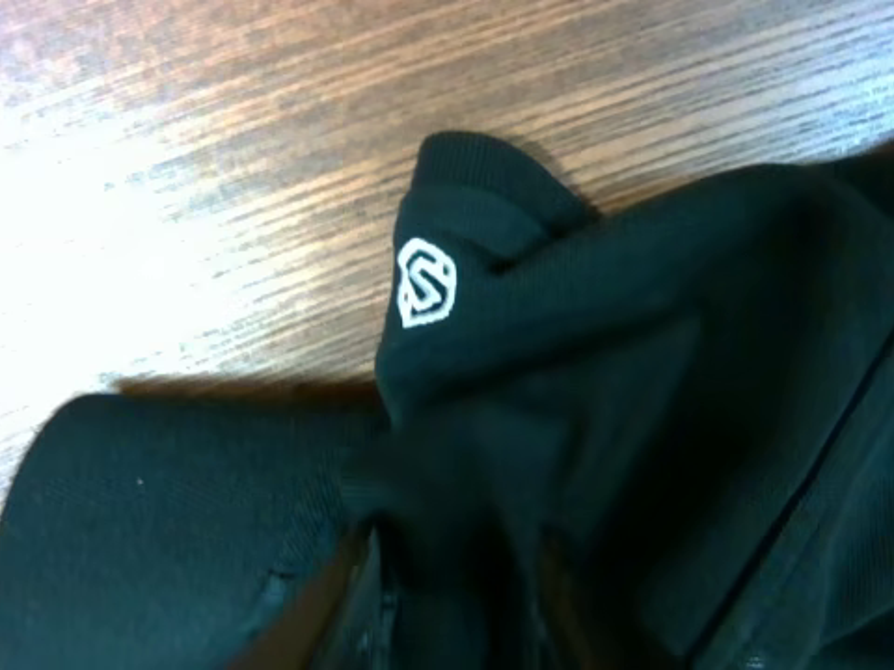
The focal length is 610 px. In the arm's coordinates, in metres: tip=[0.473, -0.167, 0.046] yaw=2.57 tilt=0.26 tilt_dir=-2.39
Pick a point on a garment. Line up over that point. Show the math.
Garment: pixel (719, 380)
Going straight down, the gripper lands at: (452, 496)
Offset right in the image ≈ 0.058 m
Offset up in the image ≈ 0.017 m
Image right, in the arm's axes = (cos(yaw), sin(yaw)) = (cos(2.57), sin(2.57)) = (-0.841, 0.541)
Image up, in the arm's axes = (-sin(yaw), cos(yaw)) = (-0.541, -0.841)
Move = offset right × image right + offset up × image up = 0.058 × (-0.841, 0.541) + 0.017 × (-0.541, -0.841) = (-0.058, 0.017) m
New position = tip + move = (0.473, -0.167) + (-0.058, 0.017) = (0.415, -0.150) m
Length of the move = √((-0.058)² + 0.017²) = 0.060 m
Already lined up (within 0.02 m)? 0.060 ≥ 0.02, so no
